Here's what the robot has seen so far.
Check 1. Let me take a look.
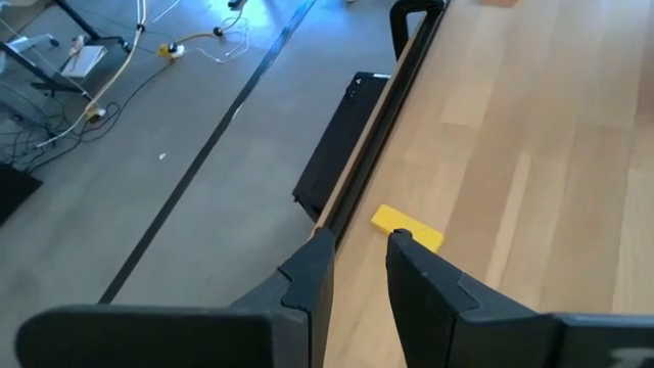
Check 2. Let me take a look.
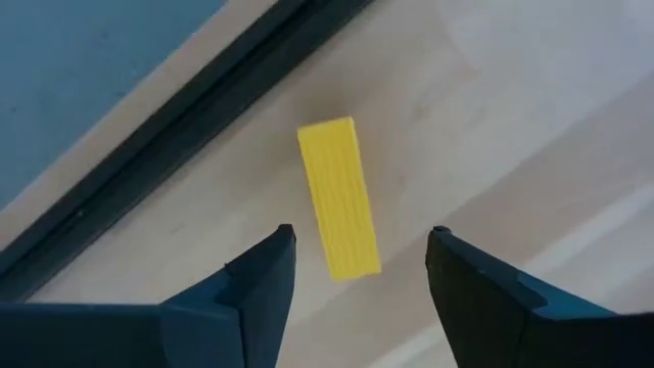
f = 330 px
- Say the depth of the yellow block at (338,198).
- 0.5 ft
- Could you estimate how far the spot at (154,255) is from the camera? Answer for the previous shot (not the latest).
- 4.8 ft
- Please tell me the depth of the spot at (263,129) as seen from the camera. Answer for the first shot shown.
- 5.5 ft
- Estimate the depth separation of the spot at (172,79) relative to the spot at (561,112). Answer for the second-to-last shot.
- 5.9 ft
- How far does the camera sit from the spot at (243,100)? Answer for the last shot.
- 0.4 ft
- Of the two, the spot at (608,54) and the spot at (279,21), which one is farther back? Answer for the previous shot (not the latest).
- The spot at (279,21)
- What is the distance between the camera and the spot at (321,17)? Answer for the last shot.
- 0.4 ft
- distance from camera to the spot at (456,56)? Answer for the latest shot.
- 0.5 ft
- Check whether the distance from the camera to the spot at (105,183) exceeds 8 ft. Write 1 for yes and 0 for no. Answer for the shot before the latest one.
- 0
